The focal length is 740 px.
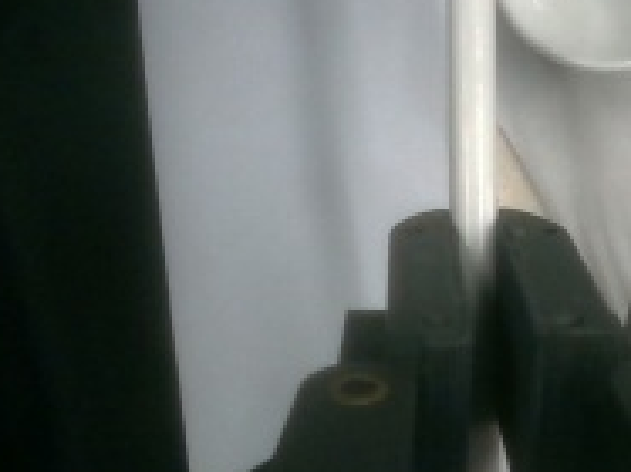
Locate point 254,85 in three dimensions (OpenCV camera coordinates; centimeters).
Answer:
(-1.4, -3.6, 17.6)

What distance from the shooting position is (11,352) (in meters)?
0.200

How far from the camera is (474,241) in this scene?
0.086m

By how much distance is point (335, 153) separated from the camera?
172mm

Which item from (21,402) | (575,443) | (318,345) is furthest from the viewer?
(21,402)

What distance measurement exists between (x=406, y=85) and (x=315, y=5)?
30 millimetres

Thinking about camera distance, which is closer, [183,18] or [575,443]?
[575,443]

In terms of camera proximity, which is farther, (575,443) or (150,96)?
(150,96)

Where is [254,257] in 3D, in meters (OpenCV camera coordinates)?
(-0.013, 0.005, 0.170)

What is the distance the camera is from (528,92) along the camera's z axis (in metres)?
0.172

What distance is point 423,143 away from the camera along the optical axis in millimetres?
171

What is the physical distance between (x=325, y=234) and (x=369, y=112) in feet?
0.101

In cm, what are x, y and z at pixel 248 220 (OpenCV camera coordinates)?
(-1.5, -0.4, 17.1)

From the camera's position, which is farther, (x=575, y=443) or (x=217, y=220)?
(x=217, y=220)

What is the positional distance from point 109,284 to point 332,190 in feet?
0.190

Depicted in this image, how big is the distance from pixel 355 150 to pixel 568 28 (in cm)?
5.6

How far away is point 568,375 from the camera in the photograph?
67 millimetres

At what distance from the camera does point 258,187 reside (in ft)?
0.565

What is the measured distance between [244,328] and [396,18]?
0.082 metres

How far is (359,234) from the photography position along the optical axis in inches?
6.66

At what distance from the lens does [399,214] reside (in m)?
0.169

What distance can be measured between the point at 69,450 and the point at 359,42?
12.1cm

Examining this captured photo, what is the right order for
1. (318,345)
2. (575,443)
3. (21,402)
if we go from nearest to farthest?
(575,443)
(318,345)
(21,402)
